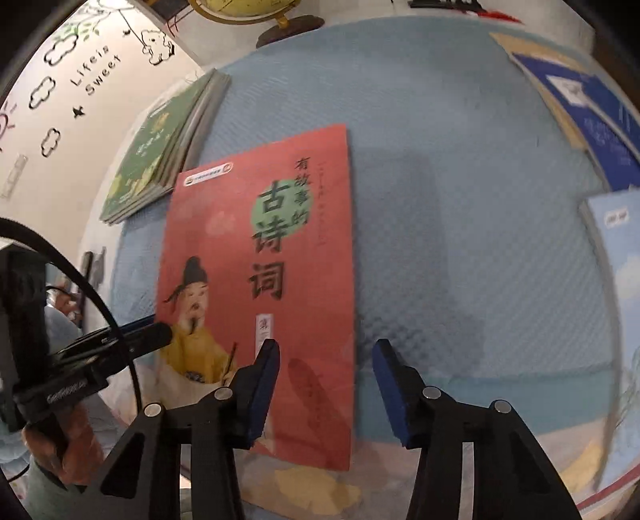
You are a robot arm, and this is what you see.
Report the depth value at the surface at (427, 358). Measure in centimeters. The camera is 11.1 centimeters from the surface at (427, 358).
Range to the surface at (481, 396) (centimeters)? Looks like 9.5 centimeters.
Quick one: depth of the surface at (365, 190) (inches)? 5.4 inches, roughly.
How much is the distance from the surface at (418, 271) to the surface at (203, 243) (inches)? I'd say 6.1 inches.
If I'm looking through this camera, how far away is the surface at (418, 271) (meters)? Roughly 0.119 meters from the viewpoint.
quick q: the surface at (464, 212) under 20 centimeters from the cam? yes
